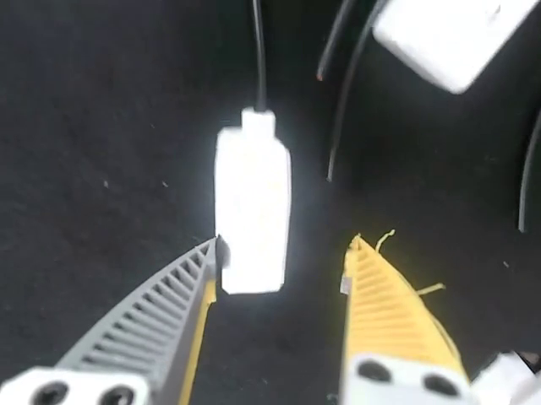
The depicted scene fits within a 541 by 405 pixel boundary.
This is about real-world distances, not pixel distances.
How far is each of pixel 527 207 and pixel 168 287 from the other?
0.15m

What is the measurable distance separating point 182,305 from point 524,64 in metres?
0.13

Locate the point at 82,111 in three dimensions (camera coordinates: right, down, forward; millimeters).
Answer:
(-55, -26, 120)

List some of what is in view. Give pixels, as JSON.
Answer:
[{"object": "cord", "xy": [259, 58]}, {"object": "white block", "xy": [251, 210]}]

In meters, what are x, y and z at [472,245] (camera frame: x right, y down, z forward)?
(0.090, 0.021, 0.165)

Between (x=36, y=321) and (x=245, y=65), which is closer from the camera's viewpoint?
(x=245, y=65)

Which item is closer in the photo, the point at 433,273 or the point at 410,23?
the point at 410,23

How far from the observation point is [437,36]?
102 mm

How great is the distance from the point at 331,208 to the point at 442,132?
4.7 cm

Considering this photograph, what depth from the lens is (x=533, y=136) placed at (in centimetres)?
14.1

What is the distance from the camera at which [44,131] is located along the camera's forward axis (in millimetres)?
122

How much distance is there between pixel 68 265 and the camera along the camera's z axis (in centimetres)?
14.8

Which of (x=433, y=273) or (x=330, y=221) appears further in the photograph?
(x=433, y=273)

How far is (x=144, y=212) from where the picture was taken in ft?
0.46

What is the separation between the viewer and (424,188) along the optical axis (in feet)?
0.48

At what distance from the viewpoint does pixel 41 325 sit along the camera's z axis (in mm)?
161

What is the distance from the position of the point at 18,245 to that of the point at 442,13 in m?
0.16

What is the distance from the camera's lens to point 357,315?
0.09 metres
